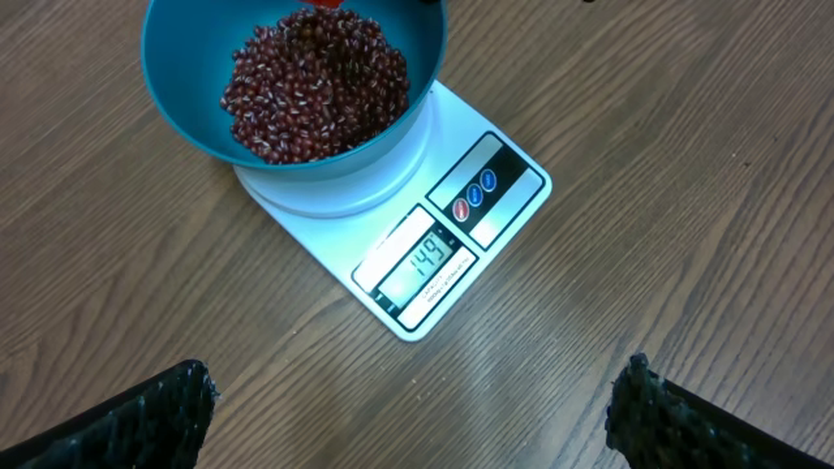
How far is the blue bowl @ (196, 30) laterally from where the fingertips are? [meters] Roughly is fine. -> Left 0.14 meters
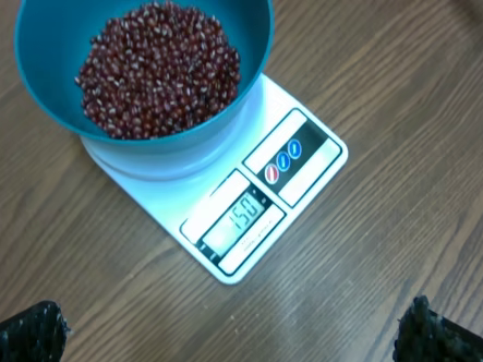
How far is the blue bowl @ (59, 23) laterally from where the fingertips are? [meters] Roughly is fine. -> Left 0.13 meters
